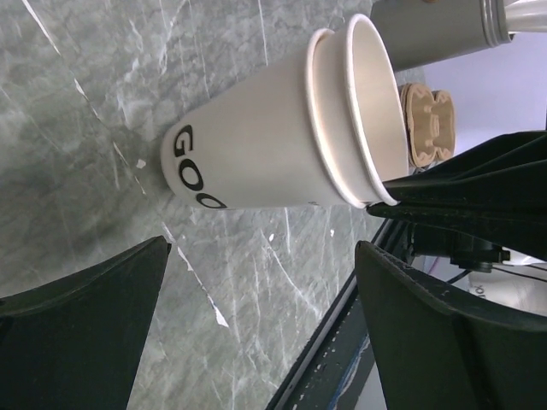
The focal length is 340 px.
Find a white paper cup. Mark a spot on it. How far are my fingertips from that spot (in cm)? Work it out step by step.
Where the fingertips would meet: pixel (259, 246), depth ≈ 14.9 cm
White paper cup: pixel (255, 149), depth ≈ 15.5 cm
Forward = object depth − fingertip depth = 15.5 − 14.9 = 0.6 cm
Right of the fingertips ≈ -0.2 cm
Down from the fingertips ≈ -4.5 cm
Total distance = √(forward² + right² + down²) = √(0.6² + (-0.2)² + (-4.5)²) = 4.5 cm
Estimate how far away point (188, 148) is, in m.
0.188
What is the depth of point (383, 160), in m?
0.182
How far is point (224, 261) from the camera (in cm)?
27.9
